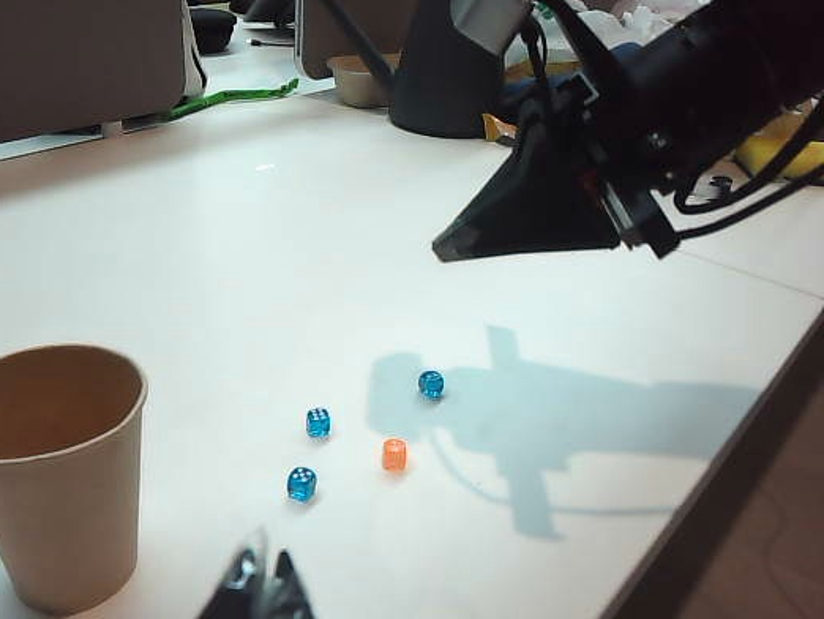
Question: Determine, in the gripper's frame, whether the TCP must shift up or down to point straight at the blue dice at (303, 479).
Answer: Move the gripper down.

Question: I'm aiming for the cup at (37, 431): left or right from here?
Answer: That's left.

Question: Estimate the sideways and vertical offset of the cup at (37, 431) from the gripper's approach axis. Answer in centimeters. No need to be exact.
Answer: Shift 12 centimeters to the left and 12 centimeters down.

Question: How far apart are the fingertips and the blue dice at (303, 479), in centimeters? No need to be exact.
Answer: The gap is 27 centimeters.

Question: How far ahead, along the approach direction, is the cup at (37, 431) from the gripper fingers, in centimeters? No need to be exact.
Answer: Approx. 18 centimeters.

